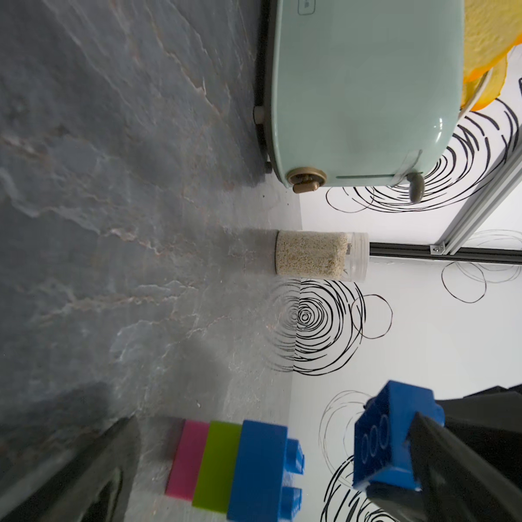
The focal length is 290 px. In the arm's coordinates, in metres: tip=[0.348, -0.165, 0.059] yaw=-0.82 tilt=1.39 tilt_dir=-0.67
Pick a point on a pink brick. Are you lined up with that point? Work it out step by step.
Pink brick: pixel (180, 488)
Where the gripper would land, going straight down: (121, 406)
Offset right in the image ≈ 0.018 m
Offset up in the image ≈ -0.062 m
Image right, in the arm's axes = (cos(yaw), sin(yaw)) = (cos(-0.82), sin(-0.82)) = (0.682, -0.731)
Image up, in the arm's axes = (-sin(yaw), cos(yaw)) = (0.731, 0.682)
Move = offset right × image right + offset up × image up = 0.018 × (0.682, -0.731) + (-0.062) × (0.731, 0.682) = (-0.033, -0.055) m
Goal = tip + move = (0.348, -0.165) + (-0.033, -0.055) = (0.315, -0.220) m
Length of the move = √((-0.033)² + (-0.055)²) = 0.064 m
Lined up (within 0.02 m)? 0.064 ≥ 0.02, so no
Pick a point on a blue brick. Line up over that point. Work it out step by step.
Blue brick: pixel (380, 432)
Where the gripper would land, going straight down: (121, 406)
Offset right in the image ≈ 0.030 m
Offset up in the image ≈ -0.025 m
Image right, in the arm's axes = (cos(yaw), sin(yaw)) = (cos(-0.82), sin(-0.82)) = (0.682, -0.731)
Image up, in the arm's axes = (-sin(yaw), cos(yaw)) = (0.731, 0.682)
Move = offset right × image right + offset up × image up = 0.030 × (0.682, -0.731) + (-0.025) × (0.731, 0.682) = (0.002, -0.039) m
Goal = tip + move = (0.348, -0.165) + (0.002, -0.039) = (0.350, -0.204) m
Length of the move = √(0.002² + (-0.039)²) = 0.039 m
Lined up to begin with (within 0.02 m)? 0.039 ≥ 0.02, so no
